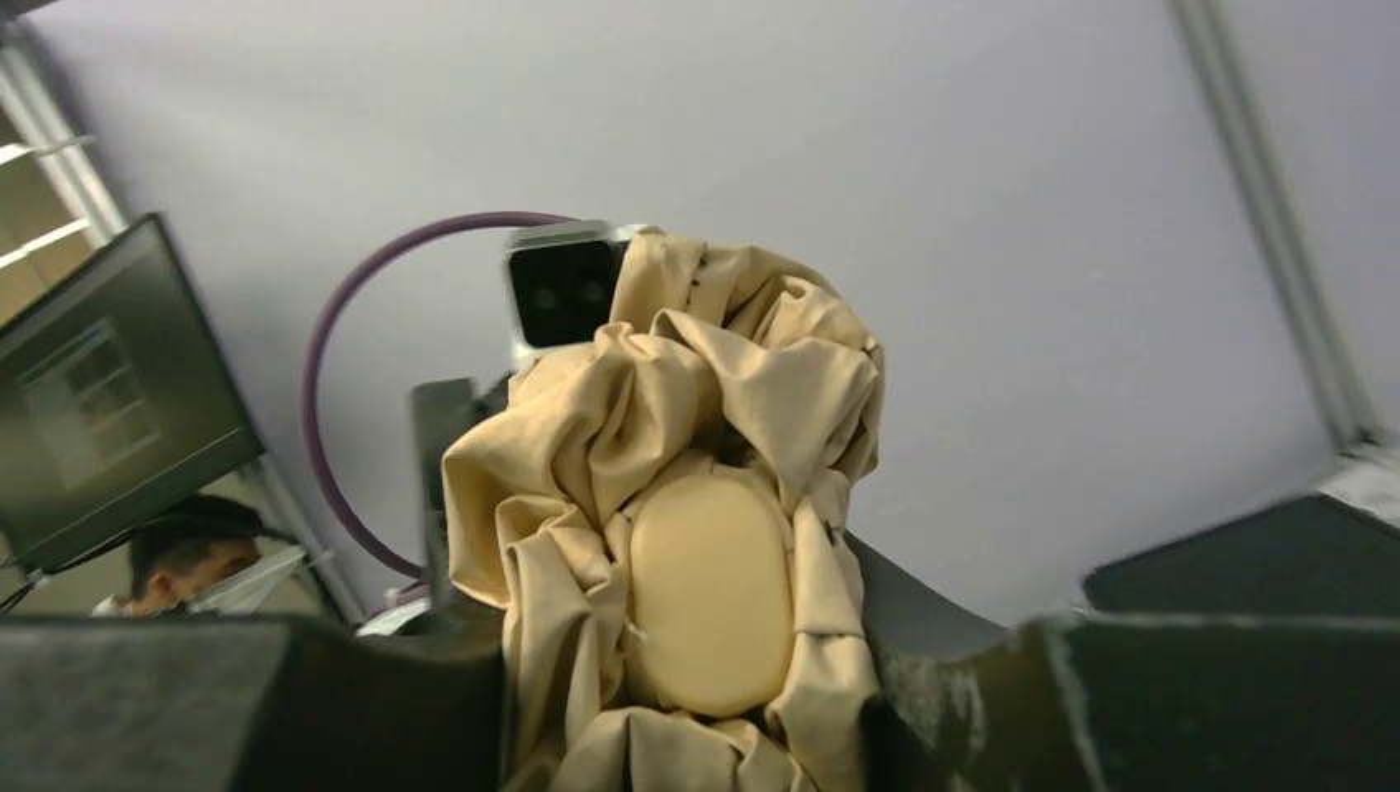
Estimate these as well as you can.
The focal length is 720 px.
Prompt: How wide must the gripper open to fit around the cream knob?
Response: 1.8cm

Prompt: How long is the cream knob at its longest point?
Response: 2.8cm

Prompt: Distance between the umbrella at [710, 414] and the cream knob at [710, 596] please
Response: 2.5cm

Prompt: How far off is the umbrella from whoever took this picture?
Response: 9.7cm

